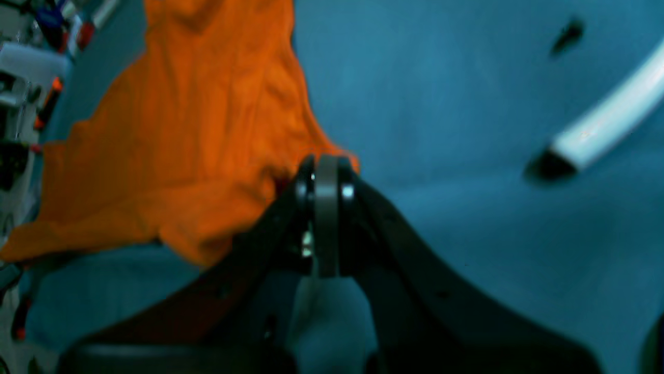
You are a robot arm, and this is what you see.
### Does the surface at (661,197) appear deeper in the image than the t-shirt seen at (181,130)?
no

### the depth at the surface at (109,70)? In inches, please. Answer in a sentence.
In camera coordinates, the surface at (109,70) has a depth of 17.2 in.

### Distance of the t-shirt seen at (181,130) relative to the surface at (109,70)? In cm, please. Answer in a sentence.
In the real scene, the surface at (109,70) and the t-shirt seen at (181,130) are separated by 25.7 cm, point to point.

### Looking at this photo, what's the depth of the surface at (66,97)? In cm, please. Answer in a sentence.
The camera is separated from the surface at (66,97) by 53.4 cm.

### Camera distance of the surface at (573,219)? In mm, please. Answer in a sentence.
The camera is separated from the surface at (573,219) by 132 mm.

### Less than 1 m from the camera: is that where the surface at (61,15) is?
yes

